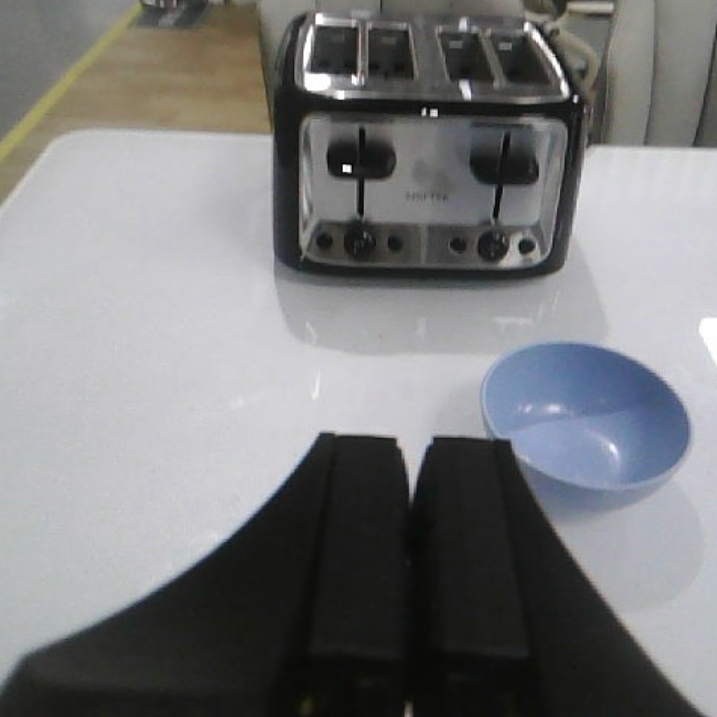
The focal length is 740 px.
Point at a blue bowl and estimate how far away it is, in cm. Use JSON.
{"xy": [589, 421], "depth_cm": 53.5}
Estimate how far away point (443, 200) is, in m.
0.619
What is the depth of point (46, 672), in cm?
6.1
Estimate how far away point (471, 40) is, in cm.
69.7
